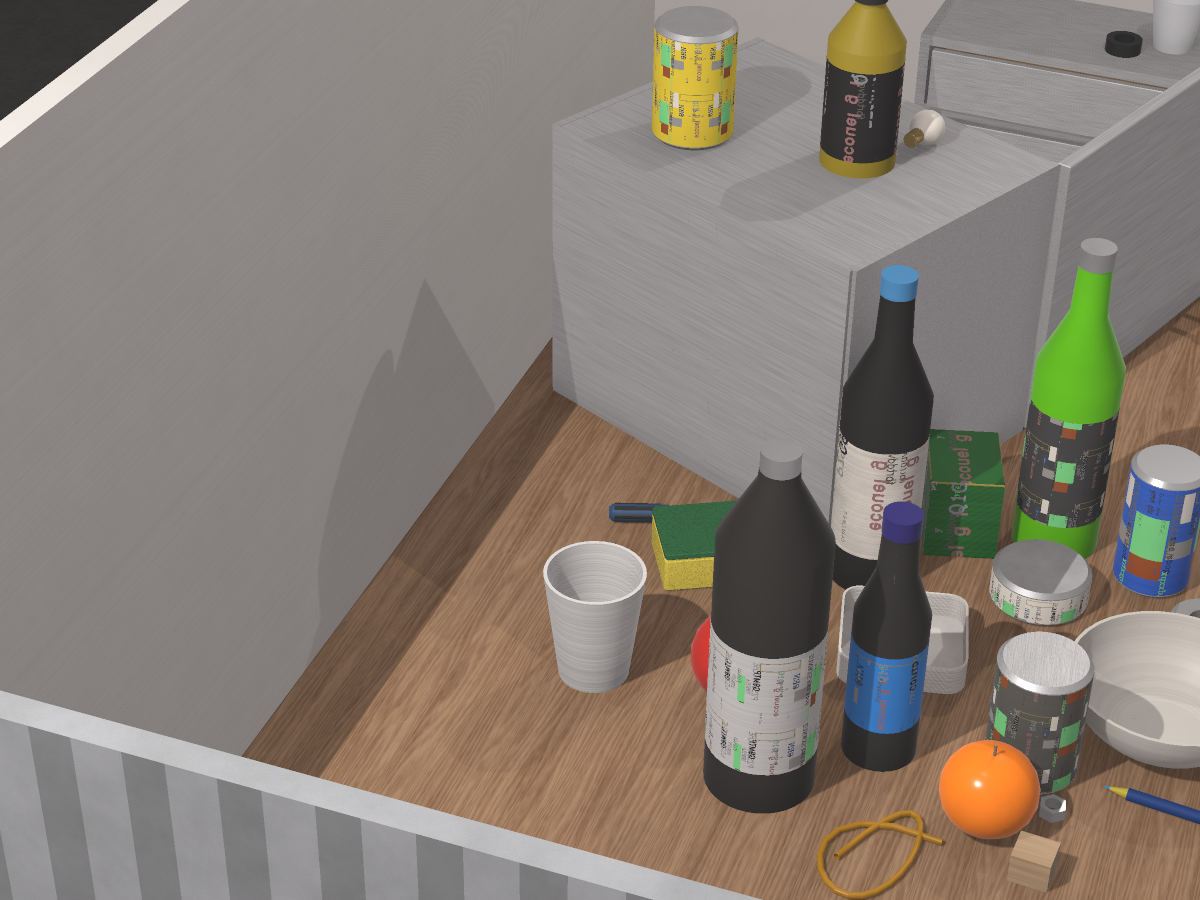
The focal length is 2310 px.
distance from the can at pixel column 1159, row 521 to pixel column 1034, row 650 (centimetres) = 25
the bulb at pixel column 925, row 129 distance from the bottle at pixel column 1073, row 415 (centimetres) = 30
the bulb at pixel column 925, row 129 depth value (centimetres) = 206
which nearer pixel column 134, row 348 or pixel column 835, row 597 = pixel column 134, row 348
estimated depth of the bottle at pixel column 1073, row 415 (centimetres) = 196
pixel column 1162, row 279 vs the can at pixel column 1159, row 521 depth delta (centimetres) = 37
